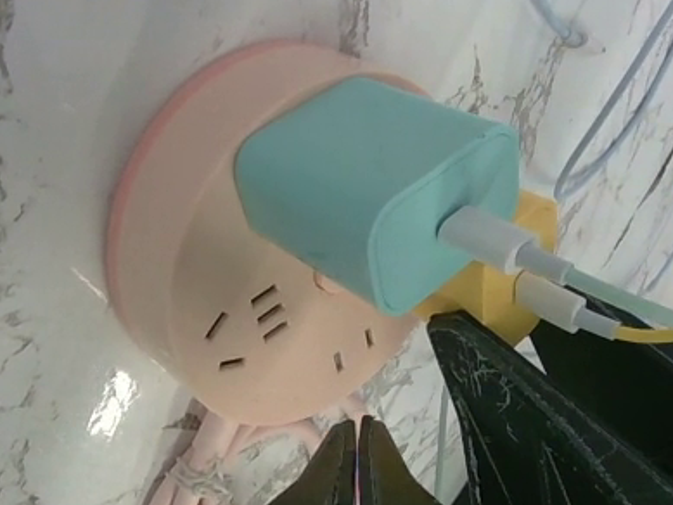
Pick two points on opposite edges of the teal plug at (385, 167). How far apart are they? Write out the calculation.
Actual size ~ 4.1 cm
Opposite edges: (320, 272), (428, 99)
Apparent size = sqrt((428 - 320)**2 + (272 - 99)**2) = 204 px
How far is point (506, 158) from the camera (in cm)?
13.3
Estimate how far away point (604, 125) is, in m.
0.305
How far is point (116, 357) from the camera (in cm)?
18.2
